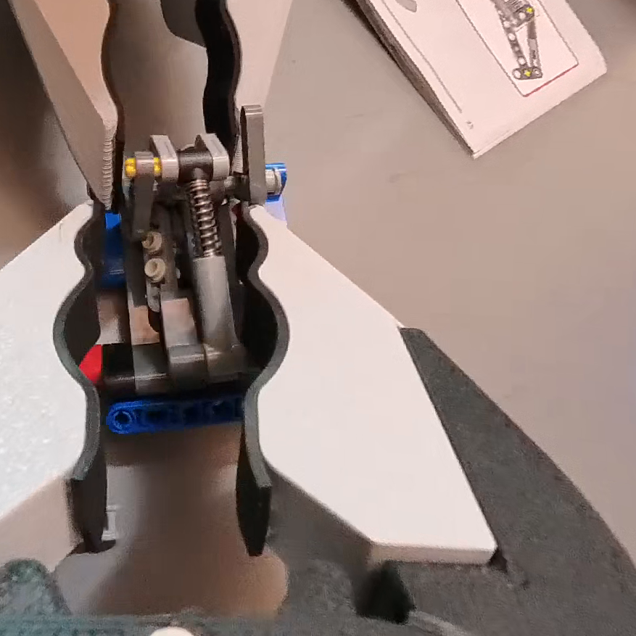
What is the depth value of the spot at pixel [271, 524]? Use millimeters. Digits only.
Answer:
77
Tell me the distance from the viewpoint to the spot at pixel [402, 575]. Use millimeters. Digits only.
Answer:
68
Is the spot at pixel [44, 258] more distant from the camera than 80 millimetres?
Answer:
Yes.
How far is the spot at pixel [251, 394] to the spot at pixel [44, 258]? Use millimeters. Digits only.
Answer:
49
